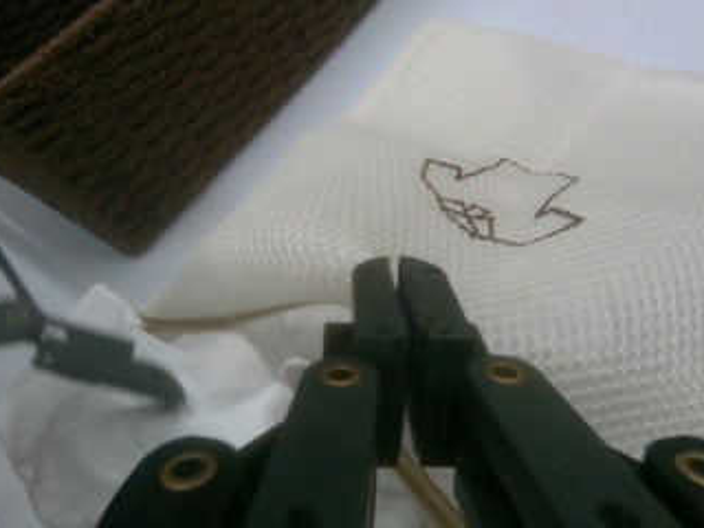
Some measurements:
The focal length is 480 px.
> Compute the depth of the tan edging at pixel (x=214, y=322) in camera coordinates.
Options: 31.6 cm | 54.3 cm | 18.3 cm
18.3 cm
> The spot at (x=691, y=293) and the spot at (x=482, y=58): which one is nearer to the camera?
Options: the spot at (x=482, y=58) | the spot at (x=691, y=293)
the spot at (x=691, y=293)
> between the spot at (x=663, y=293) and the spot at (x=69, y=36) which is further from camera
Options: the spot at (x=69, y=36) | the spot at (x=663, y=293)
the spot at (x=69, y=36)
> Would you say the spot at (x=350, y=425) or the spot at (x=150, y=236) is farther from the camera?
Options: the spot at (x=350, y=425) | the spot at (x=150, y=236)
the spot at (x=150, y=236)
> camera to the spot at (x=190, y=181) distance pls
Options: 29.8 cm | 13.6 cm
29.8 cm
